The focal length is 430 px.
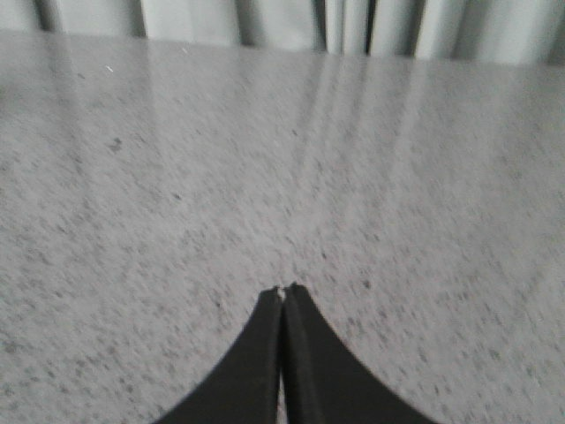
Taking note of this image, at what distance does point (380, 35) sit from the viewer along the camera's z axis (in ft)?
1.86

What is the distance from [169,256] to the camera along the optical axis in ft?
0.72

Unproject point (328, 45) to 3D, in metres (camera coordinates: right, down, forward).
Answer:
(0.057, -0.210, 0.579)

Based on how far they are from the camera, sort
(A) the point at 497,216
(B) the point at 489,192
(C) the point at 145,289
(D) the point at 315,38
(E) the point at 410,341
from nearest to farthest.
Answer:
(E) the point at 410,341, (C) the point at 145,289, (A) the point at 497,216, (B) the point at 489,192, (D) the point at 315,38

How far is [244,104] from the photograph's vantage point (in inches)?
15.72

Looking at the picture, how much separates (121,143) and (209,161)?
7.3cm

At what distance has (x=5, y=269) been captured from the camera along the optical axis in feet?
0.68

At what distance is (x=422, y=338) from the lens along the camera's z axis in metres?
0.18

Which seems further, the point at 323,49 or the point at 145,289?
the point at 323,49

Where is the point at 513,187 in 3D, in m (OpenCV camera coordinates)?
(0.149, -0.010, 0.285)

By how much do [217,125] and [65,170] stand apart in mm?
120

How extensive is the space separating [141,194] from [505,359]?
0.21 metres

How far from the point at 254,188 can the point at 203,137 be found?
8.6cm

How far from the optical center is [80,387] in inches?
6.25

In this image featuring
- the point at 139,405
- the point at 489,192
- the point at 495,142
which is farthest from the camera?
the point at 495,142

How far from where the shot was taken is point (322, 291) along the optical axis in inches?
7.92

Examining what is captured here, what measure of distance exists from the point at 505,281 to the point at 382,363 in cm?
8.3

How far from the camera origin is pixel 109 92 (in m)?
0.41

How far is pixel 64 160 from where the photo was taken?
299 millimetres

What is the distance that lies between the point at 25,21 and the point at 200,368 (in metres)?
0.63

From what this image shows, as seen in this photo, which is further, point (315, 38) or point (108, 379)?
point (315, 38)

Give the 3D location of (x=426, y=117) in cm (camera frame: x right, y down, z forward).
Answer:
(12.5, -7.6, 38.5)

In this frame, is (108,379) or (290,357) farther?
(108,379)
